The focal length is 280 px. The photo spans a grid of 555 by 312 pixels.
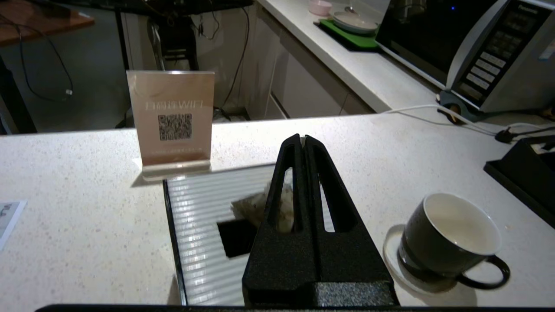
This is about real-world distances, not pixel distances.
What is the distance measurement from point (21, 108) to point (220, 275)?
137.9cm

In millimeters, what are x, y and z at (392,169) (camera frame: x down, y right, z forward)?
(16, 216, 540)

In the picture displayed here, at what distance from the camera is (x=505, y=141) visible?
701 mm

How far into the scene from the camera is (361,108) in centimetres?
85.9

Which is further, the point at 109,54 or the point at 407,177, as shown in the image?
the point at 109,54

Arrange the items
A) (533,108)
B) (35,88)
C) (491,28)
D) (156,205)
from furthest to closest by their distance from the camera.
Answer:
(35,88) > (533,108) > (491,28) > (156,205)

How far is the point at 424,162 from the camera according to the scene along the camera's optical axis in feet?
1.889

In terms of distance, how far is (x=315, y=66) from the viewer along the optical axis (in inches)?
42.82

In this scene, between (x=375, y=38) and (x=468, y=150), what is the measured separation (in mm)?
676

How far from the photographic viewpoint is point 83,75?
1.545 metres

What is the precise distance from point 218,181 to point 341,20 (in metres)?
1.106

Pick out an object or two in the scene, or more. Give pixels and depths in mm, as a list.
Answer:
- black cup [451, 242]: 306 mm
- pale speckled tea bag [249, 205]: 213 mm
- QR sign [173, 117]: 381 mm

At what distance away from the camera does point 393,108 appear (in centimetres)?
73.6

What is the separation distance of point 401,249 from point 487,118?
2.048ft

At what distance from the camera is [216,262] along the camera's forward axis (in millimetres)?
177

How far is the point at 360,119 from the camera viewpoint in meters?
0.660

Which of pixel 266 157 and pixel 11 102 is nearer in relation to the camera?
pixel 266 157

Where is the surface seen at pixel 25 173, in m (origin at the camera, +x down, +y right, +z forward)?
(0.016, -0.341, 0.377)
